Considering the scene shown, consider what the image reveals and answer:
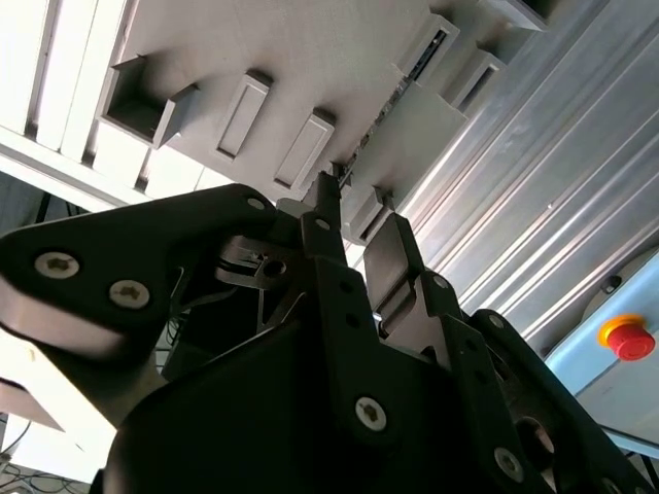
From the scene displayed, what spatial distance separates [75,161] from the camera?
0.977ft

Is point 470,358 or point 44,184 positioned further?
point 44,184

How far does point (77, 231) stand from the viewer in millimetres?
76

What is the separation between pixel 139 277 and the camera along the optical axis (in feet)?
0.24

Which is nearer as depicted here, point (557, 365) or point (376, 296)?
point (376, 296)

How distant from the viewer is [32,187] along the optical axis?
120.5 cm

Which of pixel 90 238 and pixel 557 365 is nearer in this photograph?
pixel 90 238

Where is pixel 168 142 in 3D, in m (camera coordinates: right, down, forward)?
(-0.111, -0.070, 0.283)

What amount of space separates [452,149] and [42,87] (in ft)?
0.92

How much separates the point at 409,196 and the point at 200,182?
0.16 m

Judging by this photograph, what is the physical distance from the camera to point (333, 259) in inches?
4.18

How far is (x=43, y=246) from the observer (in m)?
0.07

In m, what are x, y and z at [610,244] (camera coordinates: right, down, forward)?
(0.228, 0.001, 0.327)

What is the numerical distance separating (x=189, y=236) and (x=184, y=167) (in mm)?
226

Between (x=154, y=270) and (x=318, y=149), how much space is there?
207 mm

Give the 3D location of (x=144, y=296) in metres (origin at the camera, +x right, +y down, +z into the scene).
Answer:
(-0.032, 0.009, 0.071)

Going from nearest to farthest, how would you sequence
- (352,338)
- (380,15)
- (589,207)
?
(352,338) → (380,15) → (589,207)

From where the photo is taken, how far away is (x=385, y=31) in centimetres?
24.2

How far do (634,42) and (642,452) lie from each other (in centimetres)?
40.6

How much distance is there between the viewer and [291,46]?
0.811 ft

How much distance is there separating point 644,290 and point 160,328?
1.167 ft

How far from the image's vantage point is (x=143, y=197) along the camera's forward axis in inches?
12.30

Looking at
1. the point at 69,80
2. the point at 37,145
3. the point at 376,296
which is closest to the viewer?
the point at 376,296
